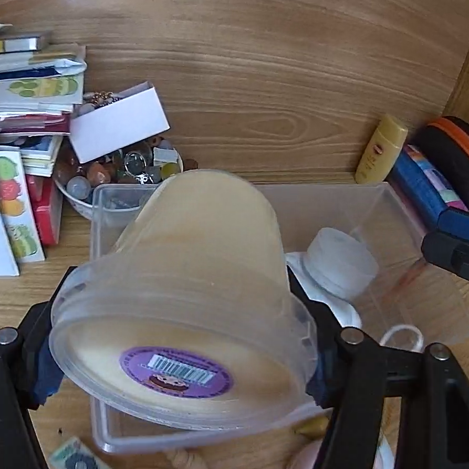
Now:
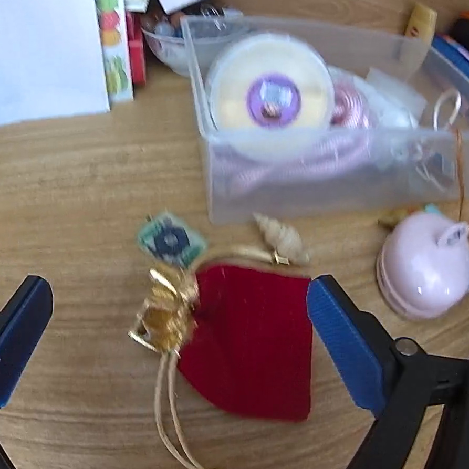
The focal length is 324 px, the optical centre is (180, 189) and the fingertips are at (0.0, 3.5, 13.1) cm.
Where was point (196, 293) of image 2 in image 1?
out of view
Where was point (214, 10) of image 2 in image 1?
[140, 156]
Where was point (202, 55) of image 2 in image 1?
[120, 223]
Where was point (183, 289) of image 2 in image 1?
out of view
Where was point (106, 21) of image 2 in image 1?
[5, 189]
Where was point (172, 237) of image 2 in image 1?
[82, 464]
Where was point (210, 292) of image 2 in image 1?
out of view
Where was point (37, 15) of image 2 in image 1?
out of view
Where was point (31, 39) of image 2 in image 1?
out of view
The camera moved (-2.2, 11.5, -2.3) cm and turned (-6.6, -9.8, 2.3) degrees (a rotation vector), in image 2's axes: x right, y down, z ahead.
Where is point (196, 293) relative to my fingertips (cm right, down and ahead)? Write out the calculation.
In image 1: out of view, so can't triangulate
Estimated depth ≈ 13.6 cm
Right of the camera = (x − centre x) × depth ÷ focal length = (196 − 180) × 13.6 ÷ 324 = 0.7 cm
Down from the camera = (y − centre y) × depth ÷ focal length = (293 − 189) × 13.6 ÷ 324 = 4.4 cm
From the fingertips = (right, down, depth) − fingertips = (0.7, 4.4, 13.6) − (0.0, 3.5, 13.1) = (0.7, 0.9, 0.5) cm
Between the fingers? maybe
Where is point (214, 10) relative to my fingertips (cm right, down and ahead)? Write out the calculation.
In image 1: (140, 156)
Lens distortion: too large to triangulate
Estimated depth ≈ 27.2 cm
Right of the camera ≈ 3.2 cm
Down from the camera ≈ -16.9 cm
From the fingertips = (right, down, depth) − fingertips = (3.2, -16.9, 27.2) − (0.0, 3.5, 13.1) = (3.2, -20.4, 14.1) cm
Between the fingers? no
